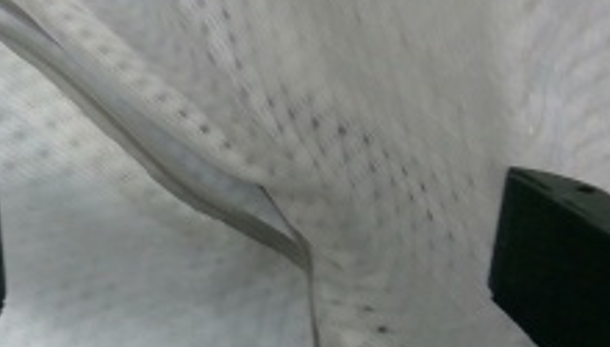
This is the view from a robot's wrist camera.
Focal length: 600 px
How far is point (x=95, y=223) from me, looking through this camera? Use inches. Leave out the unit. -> 6
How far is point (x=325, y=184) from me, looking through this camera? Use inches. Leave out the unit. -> 7
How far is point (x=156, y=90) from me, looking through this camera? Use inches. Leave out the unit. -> 7
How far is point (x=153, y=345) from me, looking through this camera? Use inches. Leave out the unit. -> 6
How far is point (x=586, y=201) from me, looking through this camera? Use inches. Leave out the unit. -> 4
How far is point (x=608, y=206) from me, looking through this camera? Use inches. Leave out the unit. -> 4
